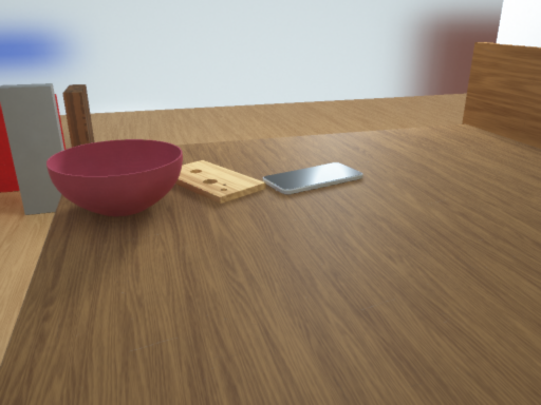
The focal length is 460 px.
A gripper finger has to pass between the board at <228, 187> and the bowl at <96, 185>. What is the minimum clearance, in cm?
3.7
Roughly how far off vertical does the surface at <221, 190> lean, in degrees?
89
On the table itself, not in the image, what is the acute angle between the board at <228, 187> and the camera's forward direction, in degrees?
44
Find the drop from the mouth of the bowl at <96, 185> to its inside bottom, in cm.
6.8
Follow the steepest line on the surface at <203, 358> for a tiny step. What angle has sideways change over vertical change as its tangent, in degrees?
90
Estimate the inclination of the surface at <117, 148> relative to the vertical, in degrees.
7
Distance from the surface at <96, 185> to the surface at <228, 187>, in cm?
19.9
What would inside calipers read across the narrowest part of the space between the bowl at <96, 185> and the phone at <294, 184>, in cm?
13.7
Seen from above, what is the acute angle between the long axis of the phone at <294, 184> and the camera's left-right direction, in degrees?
30
